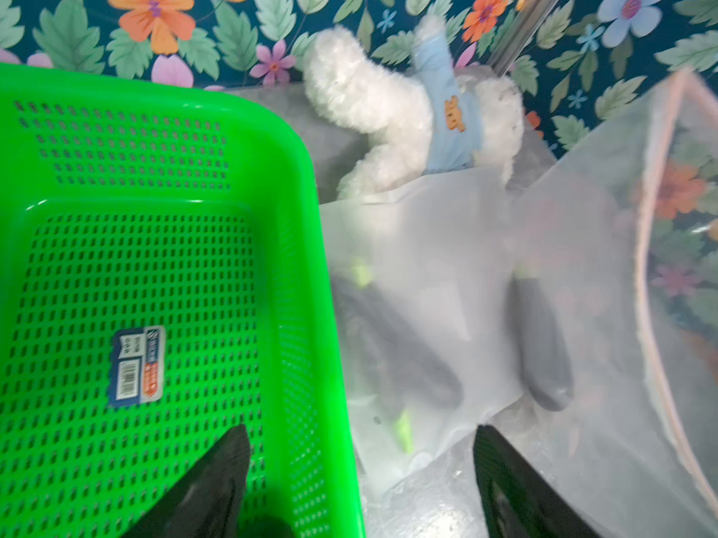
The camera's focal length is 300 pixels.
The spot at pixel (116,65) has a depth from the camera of 33.1 cm.
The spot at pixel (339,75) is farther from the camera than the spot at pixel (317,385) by 8.9 cm.
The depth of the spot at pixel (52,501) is 20.0 cm.
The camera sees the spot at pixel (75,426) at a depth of 21.8 cm.
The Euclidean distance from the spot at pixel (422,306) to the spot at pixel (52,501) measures 30.4 cm.
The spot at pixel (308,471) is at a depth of 20.1 cm.
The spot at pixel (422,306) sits 30.7 cm from the camera.
